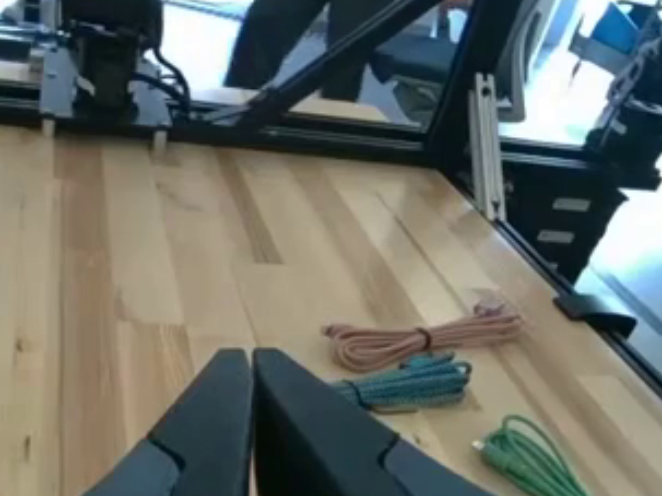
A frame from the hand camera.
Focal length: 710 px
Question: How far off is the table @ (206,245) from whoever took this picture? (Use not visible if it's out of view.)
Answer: 54.4 cm

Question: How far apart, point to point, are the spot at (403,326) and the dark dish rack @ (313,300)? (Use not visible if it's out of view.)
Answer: not visible

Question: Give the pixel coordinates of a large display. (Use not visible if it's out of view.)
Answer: not visible

